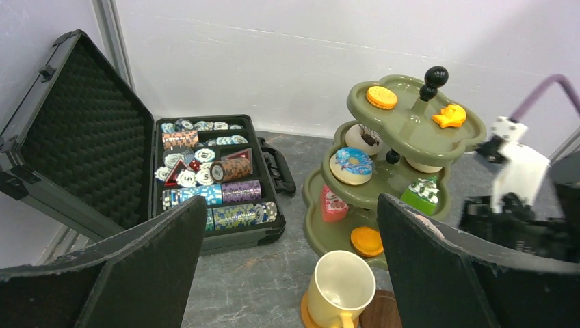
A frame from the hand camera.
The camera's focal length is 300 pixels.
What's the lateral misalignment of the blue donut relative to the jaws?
87 mm right, approximately.

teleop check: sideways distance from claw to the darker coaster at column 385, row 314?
That's 143 mm right.

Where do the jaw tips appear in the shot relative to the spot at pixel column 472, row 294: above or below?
The jaw tips appear above the spot at pixel column 472, row 294 in the shot.

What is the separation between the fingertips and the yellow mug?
326 mm.

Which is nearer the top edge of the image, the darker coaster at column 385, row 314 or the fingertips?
The fingertips are closer to the top edge than the darker coaster at column 385, row 314.

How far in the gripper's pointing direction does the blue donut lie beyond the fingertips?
Around 233 mm forward.

